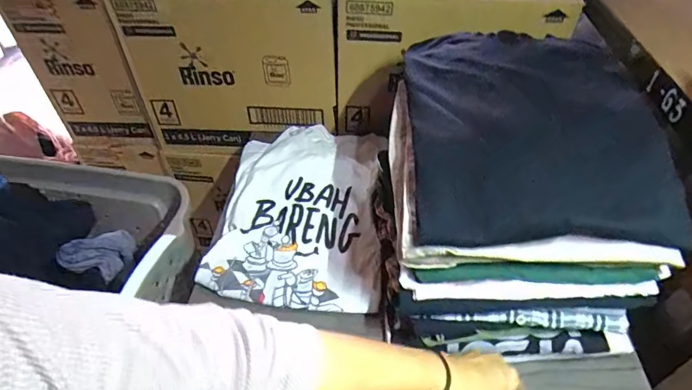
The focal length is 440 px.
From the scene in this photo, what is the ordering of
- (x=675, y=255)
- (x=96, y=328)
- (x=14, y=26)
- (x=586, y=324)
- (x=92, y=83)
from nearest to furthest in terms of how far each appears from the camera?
1. (x=96, y=328)
2. (x=675, y=255)
3. (x=586, y=324)
4. (x=14, y=26)
5. (x=92, y=83)

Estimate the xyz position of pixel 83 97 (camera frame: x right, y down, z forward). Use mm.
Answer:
(-543, -202, 909)

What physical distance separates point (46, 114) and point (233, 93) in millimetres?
2017

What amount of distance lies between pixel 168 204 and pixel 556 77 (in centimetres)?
68.1

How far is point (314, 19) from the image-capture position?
2.566 ft

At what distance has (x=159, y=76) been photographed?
2.934ft

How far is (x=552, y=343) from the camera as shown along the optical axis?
1.681 ft

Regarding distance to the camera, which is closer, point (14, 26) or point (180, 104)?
point (14, 26)

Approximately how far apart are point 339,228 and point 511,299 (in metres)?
0.30

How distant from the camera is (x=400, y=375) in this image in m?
0.38

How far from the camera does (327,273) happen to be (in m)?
0.64

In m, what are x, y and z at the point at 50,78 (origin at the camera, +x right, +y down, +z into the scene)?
(-0.598, -0.235, 0.891)

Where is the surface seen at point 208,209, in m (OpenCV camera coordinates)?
(-0.349, 0.037, 1.119)

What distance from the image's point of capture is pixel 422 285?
1.628ft

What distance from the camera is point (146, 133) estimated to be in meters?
0.98

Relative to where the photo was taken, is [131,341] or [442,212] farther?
[442,212]

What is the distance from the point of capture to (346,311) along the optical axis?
60.7 cm

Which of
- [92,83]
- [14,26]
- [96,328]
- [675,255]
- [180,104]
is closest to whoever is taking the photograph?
[96,328]

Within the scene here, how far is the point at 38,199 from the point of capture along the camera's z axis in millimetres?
867

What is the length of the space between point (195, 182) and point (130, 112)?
0.20 metres

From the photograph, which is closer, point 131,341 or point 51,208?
point 131,341

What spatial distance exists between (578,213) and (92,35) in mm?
838

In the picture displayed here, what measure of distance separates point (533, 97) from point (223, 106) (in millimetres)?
774
